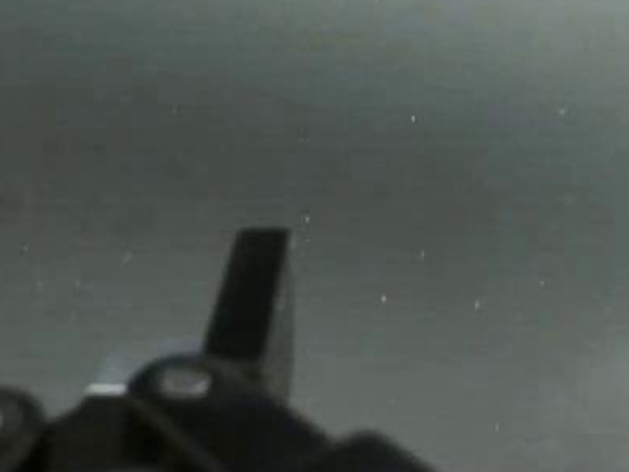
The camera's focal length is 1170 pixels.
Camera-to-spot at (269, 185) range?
Roughly 56.1 cm
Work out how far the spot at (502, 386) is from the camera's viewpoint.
Roughly 58.9 cm
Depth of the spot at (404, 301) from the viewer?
Roughly 57.6 cm
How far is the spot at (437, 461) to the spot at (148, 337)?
Roughly 16.1 cm
